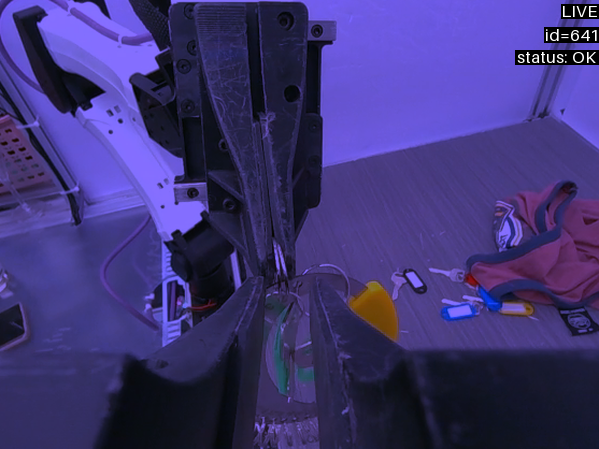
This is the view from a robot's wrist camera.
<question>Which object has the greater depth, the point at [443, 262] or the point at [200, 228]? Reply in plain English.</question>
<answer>My answer is the point at [443, 262].</answer>
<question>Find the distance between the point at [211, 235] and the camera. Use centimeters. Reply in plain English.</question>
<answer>I'd say 56.0 cm.</answer>
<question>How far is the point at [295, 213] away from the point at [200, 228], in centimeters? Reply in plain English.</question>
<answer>About 37.9 cm apart.</answer>
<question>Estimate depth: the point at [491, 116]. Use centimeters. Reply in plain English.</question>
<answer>Roughly 95.2 cm from the viewpoint.</answer>
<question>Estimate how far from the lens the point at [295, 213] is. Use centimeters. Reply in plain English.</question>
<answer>About 20.1 cm.</answer>
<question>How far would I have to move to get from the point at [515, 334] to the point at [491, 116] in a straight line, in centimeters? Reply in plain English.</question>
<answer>Close to 56.8 cm.</answer>
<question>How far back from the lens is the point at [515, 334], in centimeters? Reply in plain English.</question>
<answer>About 56.4 cm from the camera.</answer>
